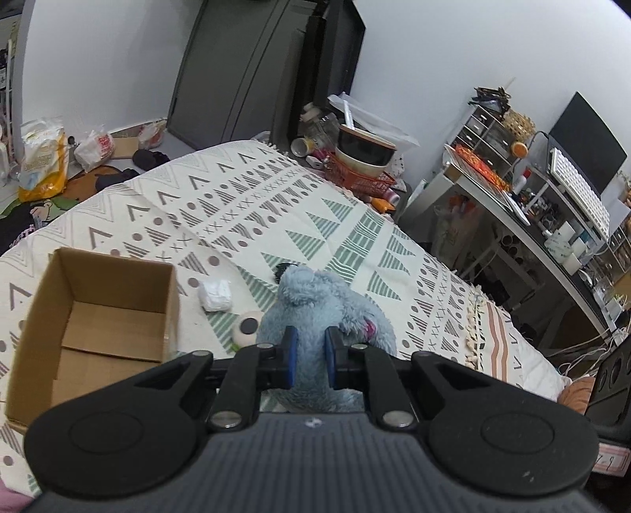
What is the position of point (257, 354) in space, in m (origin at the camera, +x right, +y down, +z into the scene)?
(-0.019, 0.031, 0.096)

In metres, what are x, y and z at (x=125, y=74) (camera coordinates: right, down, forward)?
(-0.890, -0.895, 0.968)

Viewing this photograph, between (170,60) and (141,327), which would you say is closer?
(141,327)

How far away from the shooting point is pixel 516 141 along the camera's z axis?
0.734 metres

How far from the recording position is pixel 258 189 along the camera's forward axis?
603 mm

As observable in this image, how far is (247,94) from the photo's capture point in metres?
1.212

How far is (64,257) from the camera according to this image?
0.797ft

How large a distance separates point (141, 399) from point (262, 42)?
4.716ft

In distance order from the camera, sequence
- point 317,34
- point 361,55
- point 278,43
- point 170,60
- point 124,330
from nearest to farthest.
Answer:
point 124,330
point 317,34
point 361,55
point 278,43
point 170,60

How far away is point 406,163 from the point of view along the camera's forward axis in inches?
42.46

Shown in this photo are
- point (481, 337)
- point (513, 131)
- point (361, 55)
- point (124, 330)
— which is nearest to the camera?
point (124, 330)

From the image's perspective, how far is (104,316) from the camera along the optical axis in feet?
0.979

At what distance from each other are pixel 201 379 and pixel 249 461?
4.1 centimetres

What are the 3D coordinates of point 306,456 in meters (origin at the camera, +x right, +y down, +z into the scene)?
(-0.001, 0.038, 0.049)

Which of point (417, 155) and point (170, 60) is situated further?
point (170, 60)

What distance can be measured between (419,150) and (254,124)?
765 millimetres

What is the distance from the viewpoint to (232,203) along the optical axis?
21.39 inches

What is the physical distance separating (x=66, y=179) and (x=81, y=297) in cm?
102.0

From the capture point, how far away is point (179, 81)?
1.303 meters

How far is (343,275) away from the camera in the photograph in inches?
20.79

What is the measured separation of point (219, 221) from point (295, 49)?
0.588 metres

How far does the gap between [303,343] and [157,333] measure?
0.834 feet

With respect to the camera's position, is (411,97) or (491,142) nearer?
(491,142)
